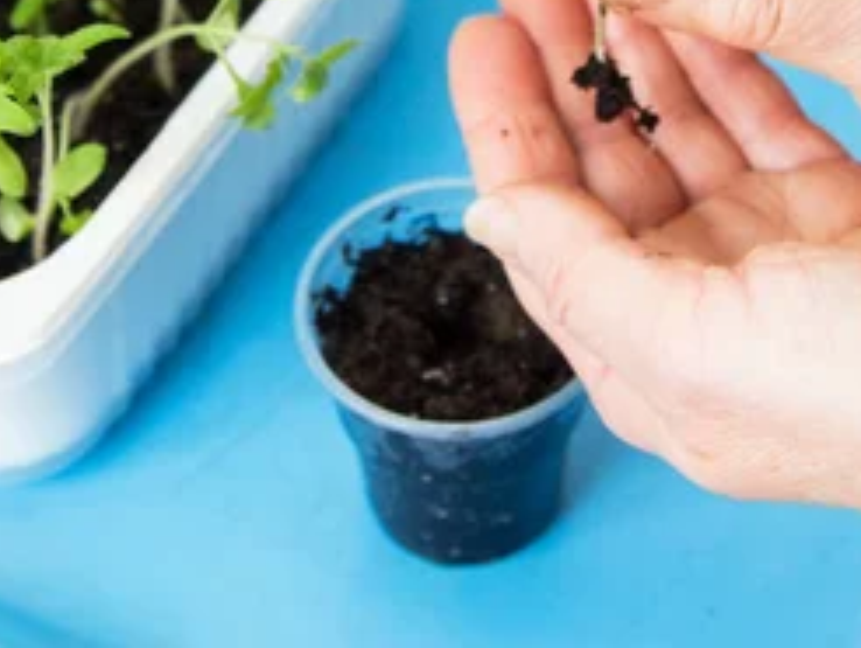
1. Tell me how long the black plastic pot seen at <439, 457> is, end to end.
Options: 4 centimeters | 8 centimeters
8 centimeters
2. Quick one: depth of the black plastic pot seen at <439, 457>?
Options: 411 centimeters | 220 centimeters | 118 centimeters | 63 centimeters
63 centimeters
